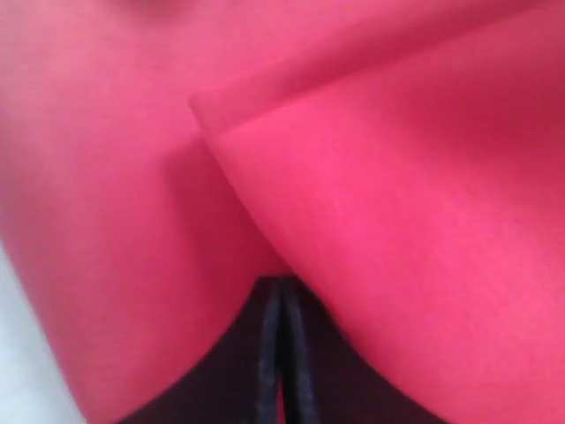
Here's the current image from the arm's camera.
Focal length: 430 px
Seen from the camera, the point at (69, 279) lies at a depth of 5 inches.
The depth of the point at (96, 162) is 5 inches.
Between the point at (380, 249) and the point at (228, 198), the distance is 2 inches.
The camera sees the point at (380, 249) at a depth of 5 inches.
Measured in 3D, the distance from the point at (162, 81) to the point at (96, 162) is 1 inch.
Comparing how far the point at (228, 198) and the point at (369, 407) are from the camera, the nearer is the point at (369, 407).
